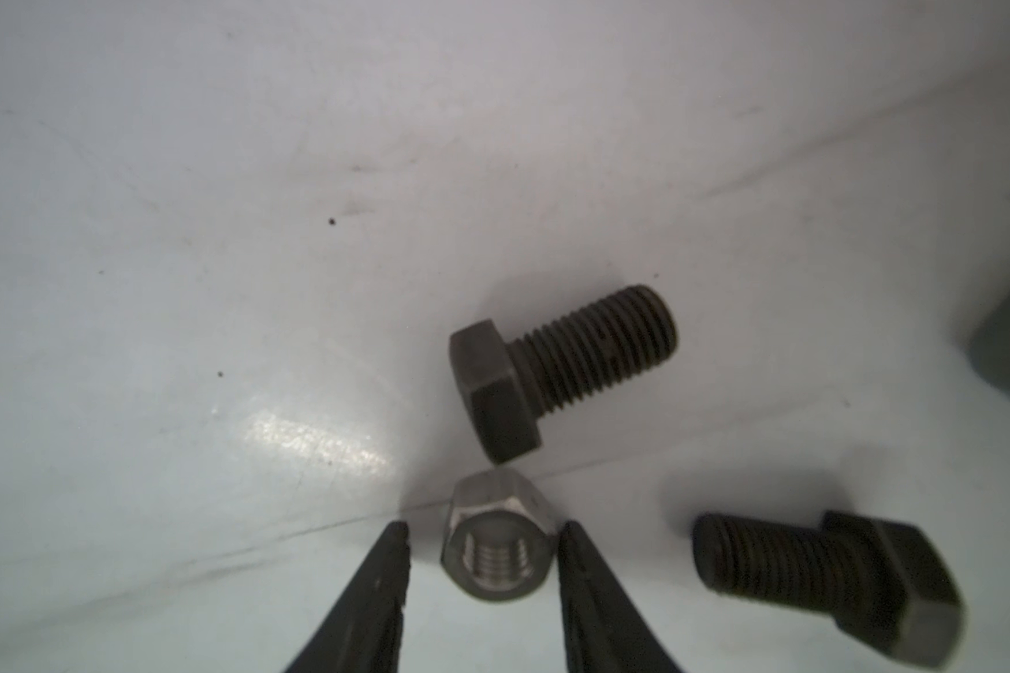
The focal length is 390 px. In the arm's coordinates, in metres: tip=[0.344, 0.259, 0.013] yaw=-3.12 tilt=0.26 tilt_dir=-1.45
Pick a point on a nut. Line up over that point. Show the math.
Nut: at (497, 553)
Going straight down, the gripper lands at: (484, 549)
Gap right in the picture ≈ 0.004 m
Gap up in the picture ≈ 0.005 m
Picture right, in the arm's axes = (cos(yaw), sin(yaw)) = (cos(-3.12), sin(-3.12)) = (-1.000, -0.022)
Picture up, in the arm's axes = (-sin(yaw), cos(yaw)) = (0.022, -1.000)
Move = gap right × picture right + gap up × picture up = 0.004 × (-1.000, -0.022) + 0.005 × (0.022, -1.000) = (-0.004, -0.005) m
Goal = tip + move = (0.344, 0.259) + (-0.004, -0.005) = (0.340, 0.254) m
Distance to move = √((-0.004)² + (-0.005)²) = 0.006 m
Lined up before moving (within 0.02 m)? 0.006 < 0.02, so yes
